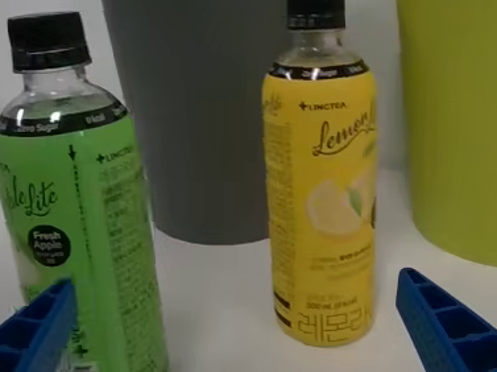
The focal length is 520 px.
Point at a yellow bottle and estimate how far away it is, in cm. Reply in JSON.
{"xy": [318, 190], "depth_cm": 27.4}
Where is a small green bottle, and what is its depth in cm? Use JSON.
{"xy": [82, 243], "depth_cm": 21.3}
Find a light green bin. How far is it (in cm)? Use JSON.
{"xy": [483, 91], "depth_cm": 33.5}
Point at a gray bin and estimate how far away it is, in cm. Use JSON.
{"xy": [216, 91], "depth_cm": 38.1}
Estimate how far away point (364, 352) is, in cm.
30.2
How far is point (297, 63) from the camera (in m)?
0.268
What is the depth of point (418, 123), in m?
0.390
